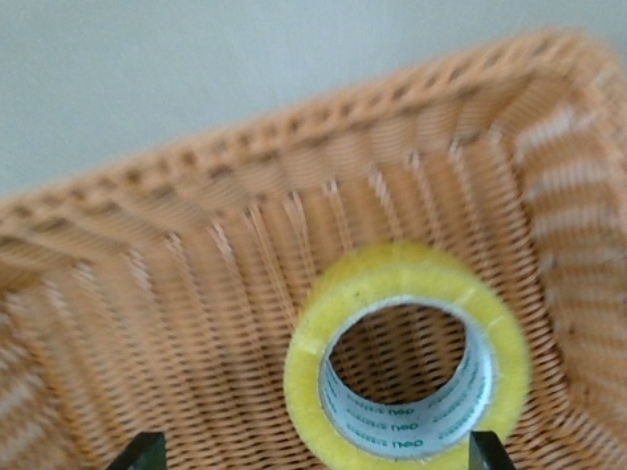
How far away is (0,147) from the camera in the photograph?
26.9 centimetres

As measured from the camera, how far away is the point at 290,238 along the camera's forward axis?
269mm

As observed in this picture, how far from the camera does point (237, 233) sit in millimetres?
269

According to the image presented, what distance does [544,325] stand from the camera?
0.895 ft

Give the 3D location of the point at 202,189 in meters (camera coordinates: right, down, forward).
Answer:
(-0.048, -0.020, 0.230)

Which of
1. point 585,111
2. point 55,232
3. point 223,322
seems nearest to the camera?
point 585,111

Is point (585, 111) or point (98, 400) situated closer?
point (585, 111)

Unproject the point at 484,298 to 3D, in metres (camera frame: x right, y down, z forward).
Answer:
(0.075, 0.028, 0.218)

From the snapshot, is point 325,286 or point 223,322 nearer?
point 325,286

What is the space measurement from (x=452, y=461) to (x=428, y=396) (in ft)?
0.158

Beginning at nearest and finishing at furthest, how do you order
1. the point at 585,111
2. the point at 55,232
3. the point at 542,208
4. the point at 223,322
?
the point at 585,111, the point at 55,232, the point at 542,208, the point at 223,322

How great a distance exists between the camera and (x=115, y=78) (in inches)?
10.33

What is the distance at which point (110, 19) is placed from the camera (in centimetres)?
25.8

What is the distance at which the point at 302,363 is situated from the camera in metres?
0.224

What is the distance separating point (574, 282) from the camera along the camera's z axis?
0.820ft

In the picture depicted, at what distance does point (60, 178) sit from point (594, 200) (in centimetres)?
26.0

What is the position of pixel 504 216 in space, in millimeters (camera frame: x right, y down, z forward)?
(101, -10, 264)

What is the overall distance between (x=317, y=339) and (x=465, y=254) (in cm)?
9.8

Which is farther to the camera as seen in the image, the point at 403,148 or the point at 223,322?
the point at 223,322

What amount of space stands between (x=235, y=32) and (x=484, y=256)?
0.171m

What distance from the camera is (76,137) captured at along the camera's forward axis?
0.267 m

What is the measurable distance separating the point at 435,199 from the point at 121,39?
0.175 m

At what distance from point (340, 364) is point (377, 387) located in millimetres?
25
